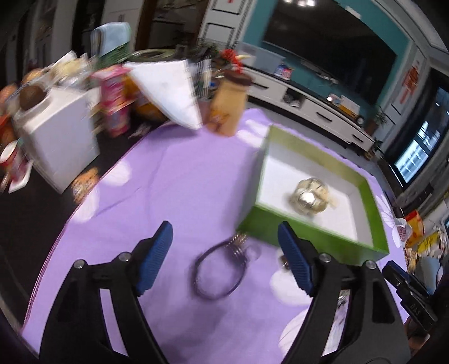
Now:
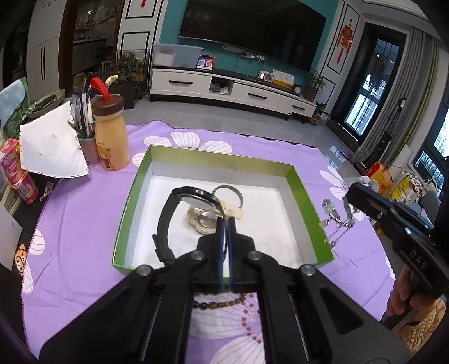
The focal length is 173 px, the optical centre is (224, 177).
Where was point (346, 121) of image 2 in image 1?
[396, 164]
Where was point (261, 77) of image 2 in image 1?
[330, 99]
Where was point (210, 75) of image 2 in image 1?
[286, 85]
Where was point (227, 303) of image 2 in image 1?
hidden
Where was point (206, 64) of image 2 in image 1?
[284, 74]
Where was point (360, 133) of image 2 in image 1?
[405, 181]
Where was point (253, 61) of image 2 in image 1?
[326, 82]
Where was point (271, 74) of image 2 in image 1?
[339, 99]
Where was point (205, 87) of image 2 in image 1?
[278, 95]
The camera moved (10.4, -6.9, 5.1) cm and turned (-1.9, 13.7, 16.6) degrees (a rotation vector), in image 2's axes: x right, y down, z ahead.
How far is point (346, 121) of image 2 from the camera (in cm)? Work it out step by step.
Match in image 1: (396, 164)
Lens distortion: too large to triangulate
Estimated depth: about 238.1 cm
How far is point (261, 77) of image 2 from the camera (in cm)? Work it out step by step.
Match in image 1: (330, 99)
Lens distortion: too large to triangulate
Estimated depth: about 181.7 cm
